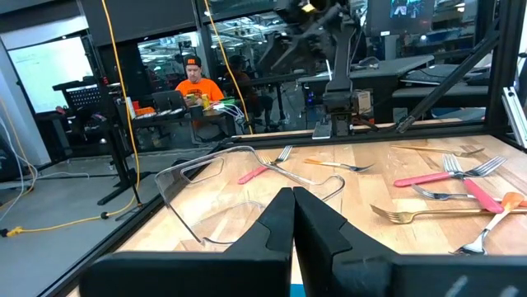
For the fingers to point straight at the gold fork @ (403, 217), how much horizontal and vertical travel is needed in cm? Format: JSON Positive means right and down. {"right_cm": 19.0, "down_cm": 16.7}
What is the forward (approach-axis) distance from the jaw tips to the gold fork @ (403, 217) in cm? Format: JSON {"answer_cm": 23.4}
